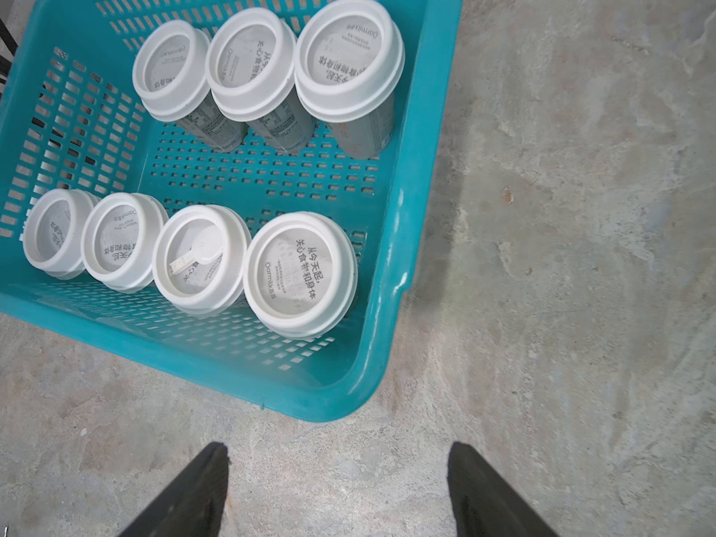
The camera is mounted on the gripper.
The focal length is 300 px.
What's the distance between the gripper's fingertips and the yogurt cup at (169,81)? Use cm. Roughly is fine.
Looks like 29 cm.
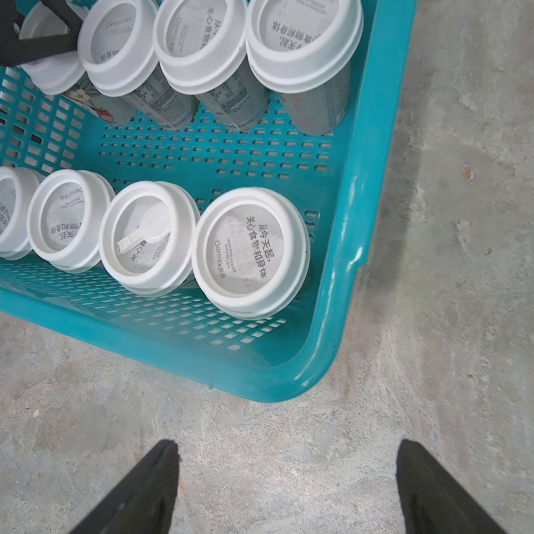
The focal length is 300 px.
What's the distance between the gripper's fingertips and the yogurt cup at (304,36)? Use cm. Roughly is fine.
Looks like 21 cm.
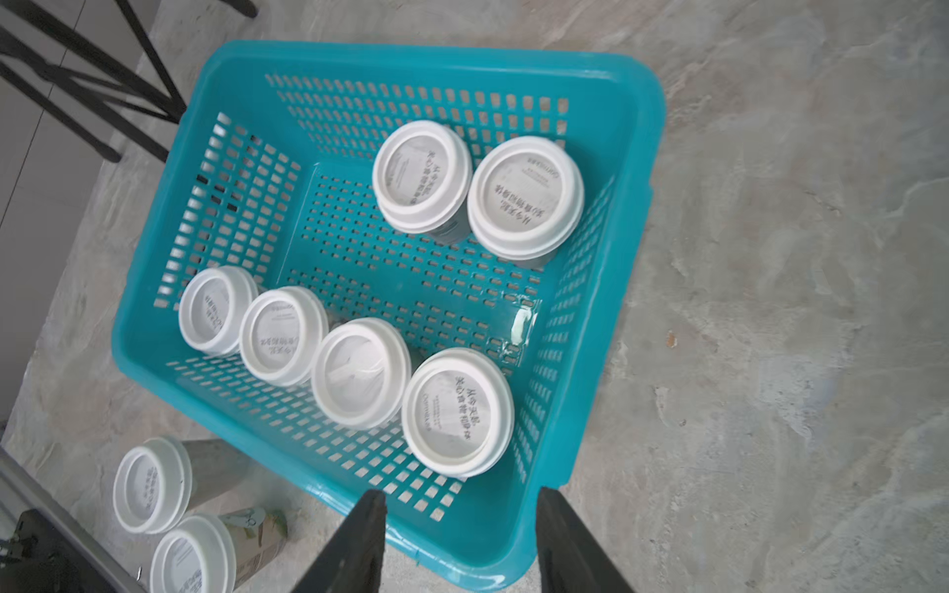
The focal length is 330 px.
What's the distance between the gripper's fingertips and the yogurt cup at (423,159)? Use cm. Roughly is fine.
Looks like 21 cm.
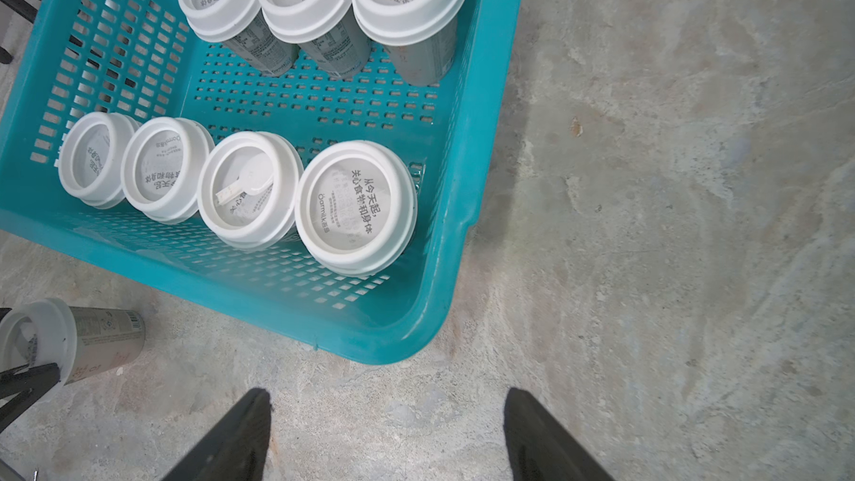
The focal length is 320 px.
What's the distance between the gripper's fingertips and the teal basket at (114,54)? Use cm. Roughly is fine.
Looks like 37 cm.
